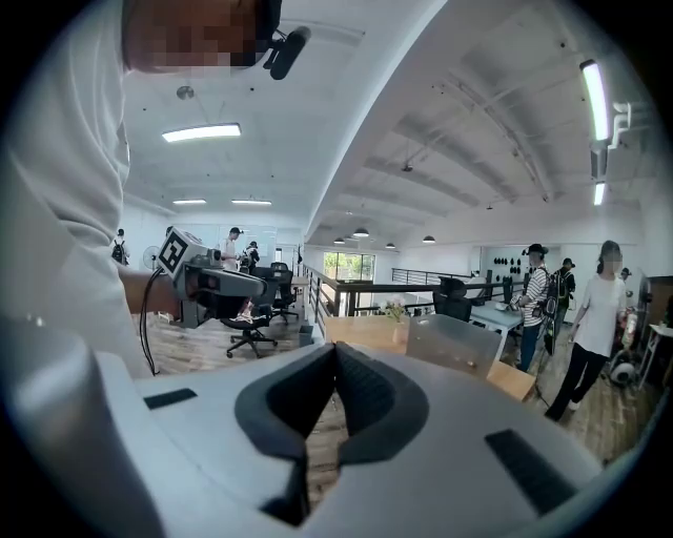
measured depth of the surface at column 284, row 315 (centimetres)	300
the surface at column 260, row 132 observed depth (centimetres)	243
the surface at column 402, row 327 camera range (centimetres)	91
foreground pick, the surface at column 207, row 197 vs the surface at column 256, row 323	surface at column 256, row 323
3D dist the surface at column 284, row 315 to the surface at column 260, row 132 (centimetres)	373
the surface at column 267, row 128-the surface at column 272, row 151 closer to camera	surface at column 267, row 128
direct distance the surface at column 272, row 151–the surface at column 267, row 128 (centimetres)	75
